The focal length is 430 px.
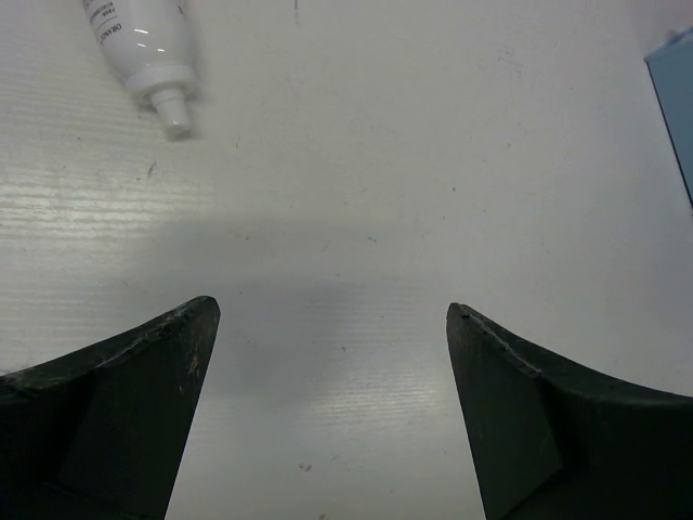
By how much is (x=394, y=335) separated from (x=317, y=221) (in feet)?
0.324

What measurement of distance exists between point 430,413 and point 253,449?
0.133 meters

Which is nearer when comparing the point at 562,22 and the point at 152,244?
the point at 152,244

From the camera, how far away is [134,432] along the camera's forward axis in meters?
0.095

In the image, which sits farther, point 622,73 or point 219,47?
point 622,73

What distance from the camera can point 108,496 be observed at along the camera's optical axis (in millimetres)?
85

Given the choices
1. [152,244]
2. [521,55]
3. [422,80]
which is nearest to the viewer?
[152,244]

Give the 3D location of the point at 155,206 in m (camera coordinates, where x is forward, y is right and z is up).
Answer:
(0.240, -0.108, 0.033)

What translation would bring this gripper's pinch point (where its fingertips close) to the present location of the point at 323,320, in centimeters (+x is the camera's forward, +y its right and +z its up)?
(13.4, -1.0, -2.1)

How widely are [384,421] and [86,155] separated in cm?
25.3

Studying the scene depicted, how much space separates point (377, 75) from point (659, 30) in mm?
309

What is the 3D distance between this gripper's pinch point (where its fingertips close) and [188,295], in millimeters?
132

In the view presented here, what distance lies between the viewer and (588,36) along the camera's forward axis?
36.2cm

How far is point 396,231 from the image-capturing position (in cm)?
30.1

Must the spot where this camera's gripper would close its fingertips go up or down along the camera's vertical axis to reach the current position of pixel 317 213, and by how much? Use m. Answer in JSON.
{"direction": "up", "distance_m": 0.049}

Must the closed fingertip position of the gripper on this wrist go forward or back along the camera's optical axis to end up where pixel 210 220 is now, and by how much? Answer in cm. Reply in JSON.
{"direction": "forward", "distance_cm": 10.2}

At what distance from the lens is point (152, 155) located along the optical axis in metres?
0.237

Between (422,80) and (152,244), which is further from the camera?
(422,80)

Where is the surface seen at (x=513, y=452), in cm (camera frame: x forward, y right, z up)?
(9.0, 3.6, -4.0)

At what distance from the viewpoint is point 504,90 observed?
33.0cm

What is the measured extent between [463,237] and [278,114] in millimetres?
162

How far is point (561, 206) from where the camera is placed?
0.361 m

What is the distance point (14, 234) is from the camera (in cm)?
21.5

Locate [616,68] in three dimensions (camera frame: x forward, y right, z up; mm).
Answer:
(378, 243, 175)

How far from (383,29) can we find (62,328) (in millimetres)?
270

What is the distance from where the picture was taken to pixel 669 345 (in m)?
0.432

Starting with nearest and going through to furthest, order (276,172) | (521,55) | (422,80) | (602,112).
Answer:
(276,172)
(422,80)
(521,55)
(602,112)
